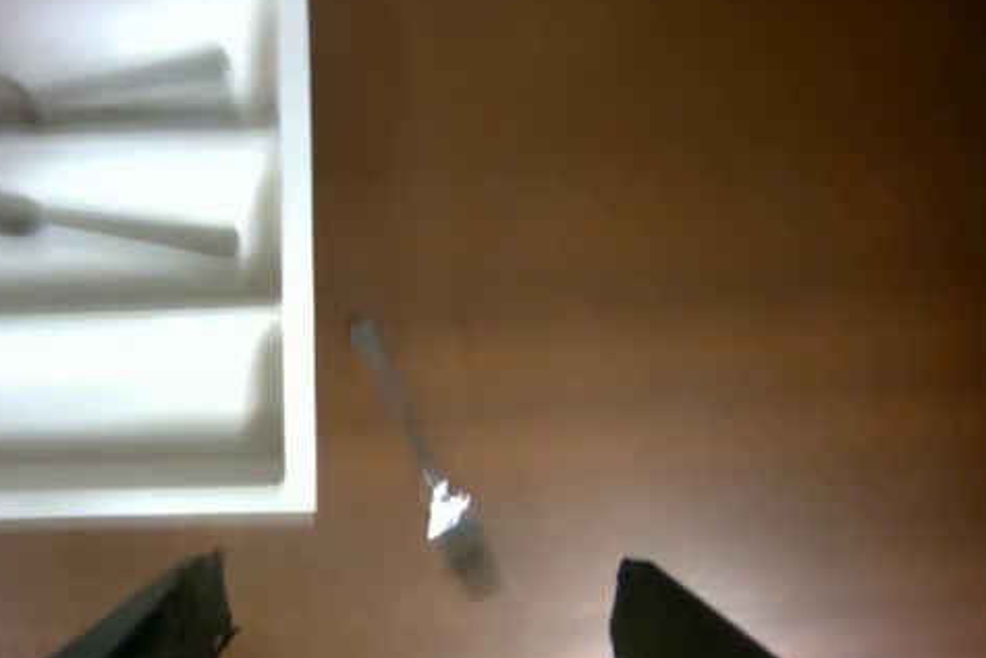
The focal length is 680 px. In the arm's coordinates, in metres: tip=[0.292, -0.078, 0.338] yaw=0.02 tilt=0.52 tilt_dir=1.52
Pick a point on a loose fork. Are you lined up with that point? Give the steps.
Loose fork: pixel (422, 459)
Where the gripper would land: (390, 442)
Gap right in the picture: about 0.021 m
Gap up in the picture: about -0.011 m
Picture right, in the arm's axes = (cos(yaw), sin(yaw)) = (cos(0.02), sin(0.02)) = (1.000, 0.020)
Picture up, in the arm's axes = (-sin(yaw), cos(yaw)) = (-0.020, 1.000)
Move = gap right * picture right + gap up * picture up = 0.021 * (1.000, 0.020) + (-0.011) * (-0.020, 1.000) = (0.021, -0.011) m
Goal = tip + move = (0.292, -0.078) + (0.021, -0.011) = (0.313, -0.089) m
Distance to move = sqrt(0.021^2 + (-0.011)^2) = 0.024 m
Lined up (within 0.02 m)? 0.024 >= 0.02, so no
